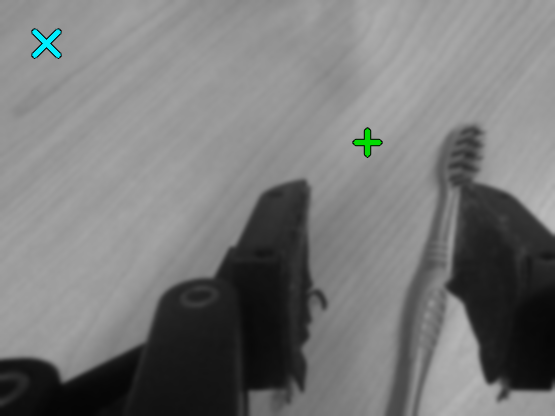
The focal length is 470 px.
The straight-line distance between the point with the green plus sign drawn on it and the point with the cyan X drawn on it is 16.5 cm.
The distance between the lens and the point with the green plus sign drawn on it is 21.4 cm.
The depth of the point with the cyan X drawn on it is 24.4 cm.
